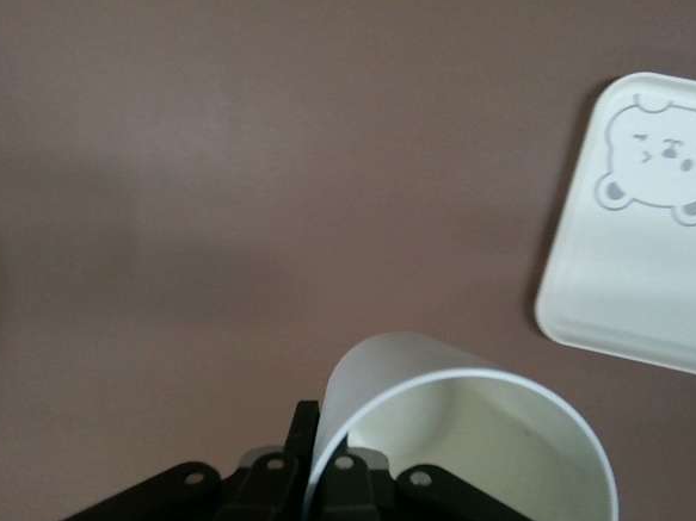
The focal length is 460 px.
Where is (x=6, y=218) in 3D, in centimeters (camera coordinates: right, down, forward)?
(-32.5, -4.0, 43.8)

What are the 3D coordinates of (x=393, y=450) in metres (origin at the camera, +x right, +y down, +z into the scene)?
(0.019, 0.078, 0.189)

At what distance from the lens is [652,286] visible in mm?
380

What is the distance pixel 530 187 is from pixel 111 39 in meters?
0.377

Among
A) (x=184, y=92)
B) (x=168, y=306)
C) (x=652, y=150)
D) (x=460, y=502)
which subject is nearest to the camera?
(x=460, y=502)

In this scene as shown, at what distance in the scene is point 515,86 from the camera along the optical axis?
0.369 meters

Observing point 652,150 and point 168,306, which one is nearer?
point 652,150

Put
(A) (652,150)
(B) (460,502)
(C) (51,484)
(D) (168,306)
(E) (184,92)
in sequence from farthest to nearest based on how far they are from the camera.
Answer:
(C) (51,484)
(D) (168,306)
(E) (184,92)
(A) (652,150)
(B) (460,502)

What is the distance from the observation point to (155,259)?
0.428 metres

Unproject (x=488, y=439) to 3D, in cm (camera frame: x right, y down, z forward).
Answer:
(5.4, 6.9, 17.6)

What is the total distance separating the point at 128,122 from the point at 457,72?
0.938ft

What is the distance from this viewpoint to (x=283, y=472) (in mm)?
114

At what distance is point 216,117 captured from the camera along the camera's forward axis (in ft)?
1.311

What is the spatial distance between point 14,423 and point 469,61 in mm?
563

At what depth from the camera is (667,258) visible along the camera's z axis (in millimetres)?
376

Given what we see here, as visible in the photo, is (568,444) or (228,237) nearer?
(568,444)

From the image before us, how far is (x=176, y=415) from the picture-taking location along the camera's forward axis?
0.452 m

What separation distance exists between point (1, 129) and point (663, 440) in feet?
2.163

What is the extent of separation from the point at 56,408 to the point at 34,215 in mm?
197

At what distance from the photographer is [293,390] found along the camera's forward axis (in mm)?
434

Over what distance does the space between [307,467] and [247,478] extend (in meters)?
0.021

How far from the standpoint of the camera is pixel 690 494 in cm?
40.7

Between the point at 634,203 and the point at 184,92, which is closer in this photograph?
the point at 634,203
